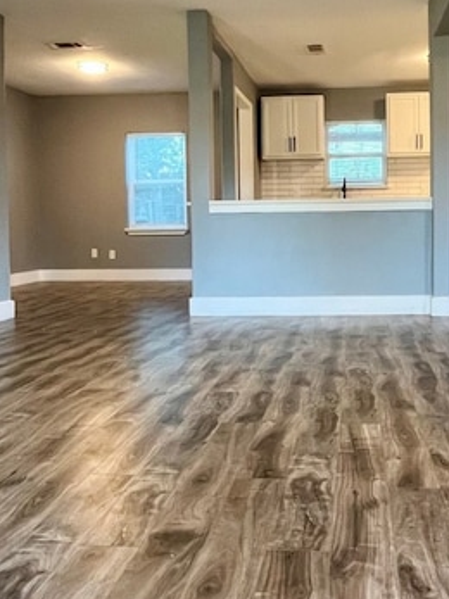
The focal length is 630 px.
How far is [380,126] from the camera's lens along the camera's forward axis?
788 centimetres

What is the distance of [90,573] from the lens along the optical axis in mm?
1508

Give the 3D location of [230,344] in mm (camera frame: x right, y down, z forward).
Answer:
(67, 270, 4164)

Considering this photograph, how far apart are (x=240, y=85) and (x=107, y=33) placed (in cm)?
150

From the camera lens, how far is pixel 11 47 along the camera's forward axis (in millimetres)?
6565

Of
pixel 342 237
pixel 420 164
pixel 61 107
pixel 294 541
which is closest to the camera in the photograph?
pixel 294 541

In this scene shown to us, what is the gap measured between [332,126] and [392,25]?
2644mm

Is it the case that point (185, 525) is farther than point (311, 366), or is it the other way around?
point (311, 366)

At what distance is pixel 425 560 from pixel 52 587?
0.81 metres

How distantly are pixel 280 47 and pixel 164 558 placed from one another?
5.63 m

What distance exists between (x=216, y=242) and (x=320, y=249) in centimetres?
88

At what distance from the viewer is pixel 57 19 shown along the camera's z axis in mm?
5556

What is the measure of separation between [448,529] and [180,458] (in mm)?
926

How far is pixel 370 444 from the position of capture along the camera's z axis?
2177 millimetres

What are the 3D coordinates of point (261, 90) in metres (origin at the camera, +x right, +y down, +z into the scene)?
(0.51, -2.76, 8.02)

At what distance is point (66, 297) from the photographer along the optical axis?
7.52 m

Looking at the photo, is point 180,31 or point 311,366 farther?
point 180,31

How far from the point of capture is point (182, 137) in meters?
8.73

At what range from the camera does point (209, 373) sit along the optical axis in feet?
11.1

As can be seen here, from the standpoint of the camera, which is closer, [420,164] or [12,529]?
[12,529]

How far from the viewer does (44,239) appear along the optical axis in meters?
9.41

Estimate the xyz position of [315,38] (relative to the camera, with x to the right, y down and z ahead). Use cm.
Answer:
(89, -254, 581)

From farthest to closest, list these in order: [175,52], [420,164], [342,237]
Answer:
1. [420,164]
2. [175,52]
3. [342,237]
